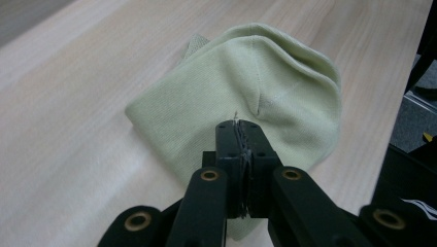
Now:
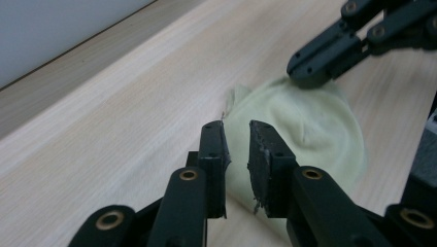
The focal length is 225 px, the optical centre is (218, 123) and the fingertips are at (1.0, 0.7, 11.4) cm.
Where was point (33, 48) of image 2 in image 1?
out of view
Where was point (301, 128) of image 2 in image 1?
[256, 96]
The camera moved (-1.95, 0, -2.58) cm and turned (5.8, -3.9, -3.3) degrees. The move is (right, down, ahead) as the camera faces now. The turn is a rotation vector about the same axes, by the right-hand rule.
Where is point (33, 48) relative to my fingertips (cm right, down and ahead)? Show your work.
Match in image 1: out of view, so can't triangulate
Depth ≈ 14.1 cm
Right of the camera ≈ -11.8 cm
Down from the camera ≈ -4.8 cm
From the fingertips = (right, down, depth) - fingertips = (-11.8, -4.8, 14.1) - (1.0, 0.7, 11.4) = (-12.8, -5.5, 2.7) cm
If I closed now, would that point be between the fingertips? no
